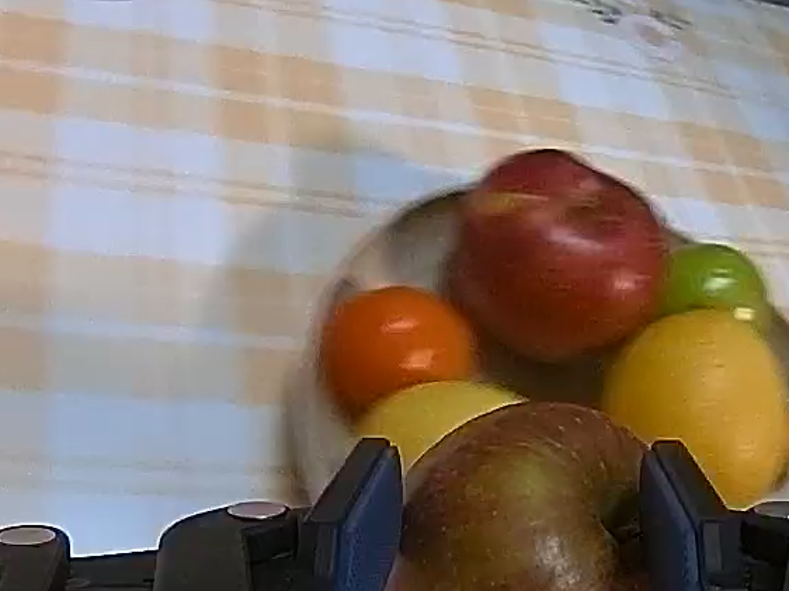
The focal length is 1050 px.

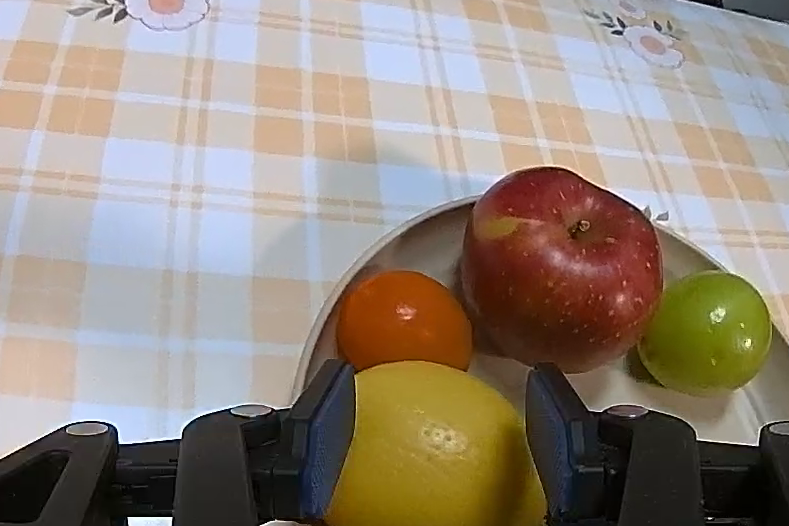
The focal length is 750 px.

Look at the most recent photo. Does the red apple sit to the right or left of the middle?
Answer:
Right.
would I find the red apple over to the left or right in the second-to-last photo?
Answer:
Right.
